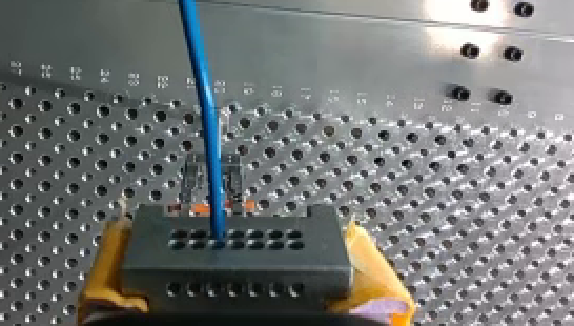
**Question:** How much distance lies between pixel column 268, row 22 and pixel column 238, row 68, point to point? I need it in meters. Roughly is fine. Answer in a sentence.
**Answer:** As the crow flies, pixel column 268, row 22 to pixel column 238, row 68 is 0.04 m.

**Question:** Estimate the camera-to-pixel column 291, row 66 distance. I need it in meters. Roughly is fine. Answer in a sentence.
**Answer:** Along the camera's viewing axis, pixel column 291, row 66 is 0.44 m out.

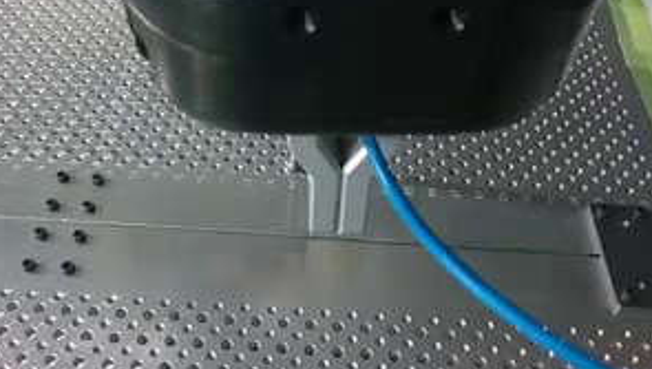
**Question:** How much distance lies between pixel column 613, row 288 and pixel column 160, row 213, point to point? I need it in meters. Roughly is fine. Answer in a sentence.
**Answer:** As the crow flies, pixel column 613, row 288 to pixel column 160, row 213 is 0.36 m.

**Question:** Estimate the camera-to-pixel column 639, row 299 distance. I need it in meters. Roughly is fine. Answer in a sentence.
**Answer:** Along the camera's viewing axis, pixel column 639, row 299 is 0.52 m out.

